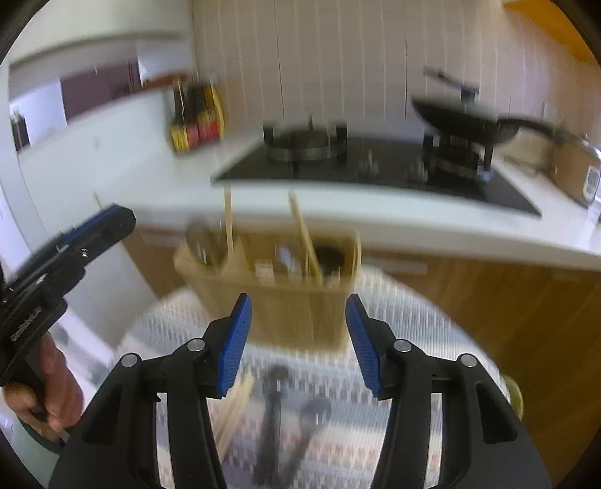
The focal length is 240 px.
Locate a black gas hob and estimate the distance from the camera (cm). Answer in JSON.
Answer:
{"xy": [377, 168], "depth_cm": 40.7}

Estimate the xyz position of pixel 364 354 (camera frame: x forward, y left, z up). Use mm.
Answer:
(85, -26, -44)

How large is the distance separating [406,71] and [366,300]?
75.7 cm

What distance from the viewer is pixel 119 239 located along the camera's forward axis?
0.355ft

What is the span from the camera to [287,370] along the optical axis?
0.262m

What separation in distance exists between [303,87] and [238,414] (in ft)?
2.963

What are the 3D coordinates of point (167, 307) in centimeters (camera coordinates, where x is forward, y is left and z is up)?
(35.1, 23.2, -10.9)

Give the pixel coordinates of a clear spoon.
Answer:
(198, 240)

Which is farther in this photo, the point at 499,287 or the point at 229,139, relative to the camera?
the point at 229,139

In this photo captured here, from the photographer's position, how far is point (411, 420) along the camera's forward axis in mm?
44

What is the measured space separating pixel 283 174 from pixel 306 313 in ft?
1.015

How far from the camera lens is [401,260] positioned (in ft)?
1.160

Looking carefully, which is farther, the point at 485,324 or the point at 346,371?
the point at 485,324

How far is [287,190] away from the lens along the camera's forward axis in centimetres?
39.0

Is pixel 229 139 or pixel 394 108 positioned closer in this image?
pixel 394 108

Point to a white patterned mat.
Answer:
[396,332]

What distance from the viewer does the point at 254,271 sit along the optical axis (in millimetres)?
293

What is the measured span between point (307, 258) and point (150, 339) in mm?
294

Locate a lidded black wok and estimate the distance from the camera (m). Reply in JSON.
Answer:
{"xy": [457, 118], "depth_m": 0.353}

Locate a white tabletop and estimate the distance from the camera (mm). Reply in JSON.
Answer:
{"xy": [377, 210], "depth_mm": 327}

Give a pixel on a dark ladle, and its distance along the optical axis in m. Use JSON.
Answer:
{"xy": [330, 256], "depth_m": 0.241}

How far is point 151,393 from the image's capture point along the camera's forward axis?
2.37 inches

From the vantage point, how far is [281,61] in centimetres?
64.7
